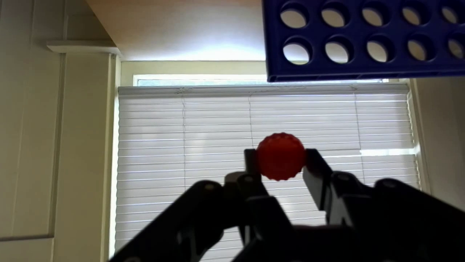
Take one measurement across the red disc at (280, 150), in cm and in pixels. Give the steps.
Real size ~ 2.9 cm
Edges: (279, 133), (282, 179)
Size in the image = sqrt((282 - 279)**2 + (179 - 133)**2) = 46 px
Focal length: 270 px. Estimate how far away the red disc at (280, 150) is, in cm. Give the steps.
Distance = focal length * real size / size in the image = 270 * 2.9 / 46 = 17.0 cm
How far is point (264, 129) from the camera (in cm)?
77.6
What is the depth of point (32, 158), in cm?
68.9
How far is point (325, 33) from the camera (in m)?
0.222
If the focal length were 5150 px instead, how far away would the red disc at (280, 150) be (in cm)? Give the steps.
Distance = focal length * real size / size in the image = 5150 * 2.9 / 46 = 324.7 cm
